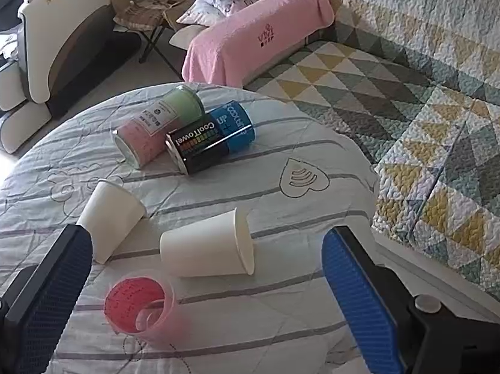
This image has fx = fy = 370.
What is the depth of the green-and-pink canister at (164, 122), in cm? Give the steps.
Real span ≈ 13.6 cm
Endpoints: (122, 153), (198, 98)
Span in pixels = √((198 − 122)² + (153 − 98)²) = 94 px
Distance = focal length × real span ÷ span in pixels = 370 × 13.6 ÷ 94 = 53.5 cm
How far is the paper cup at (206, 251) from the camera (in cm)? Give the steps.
Real span ≈ 5.8 cm
Endpoints: (205, 219), (208, 276)
Span in pixels = √((208 − 205)² + (276 − 219)²) = 57 px
Distance = focal length × real span ÷ span in pixels = 370 × 5.8 ÷ 57 = 37.6 cm
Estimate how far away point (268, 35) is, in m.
1.16
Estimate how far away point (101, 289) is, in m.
0.39
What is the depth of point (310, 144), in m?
0.49
